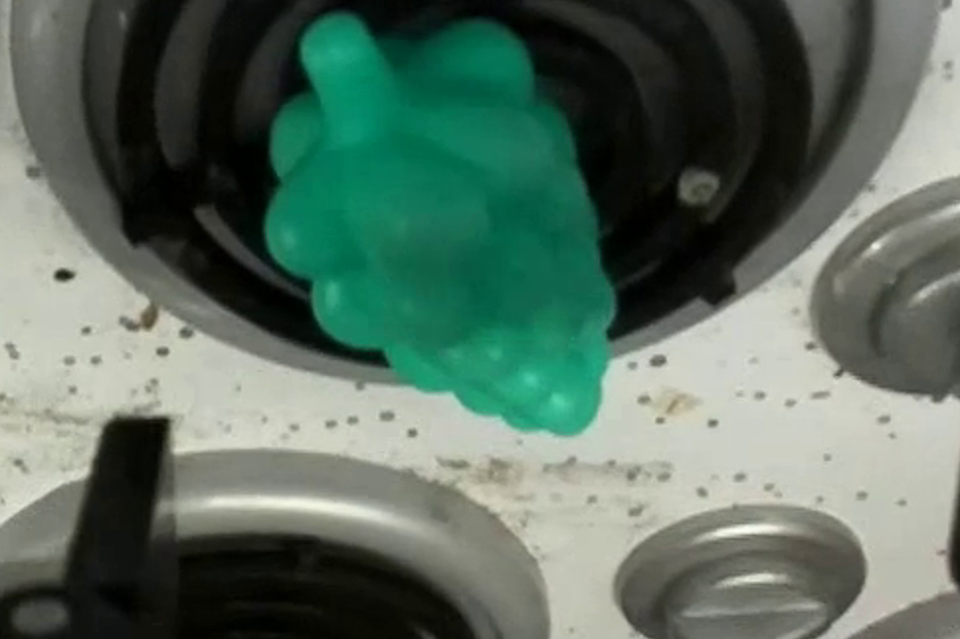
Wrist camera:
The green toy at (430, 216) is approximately 4.2 cm in width.
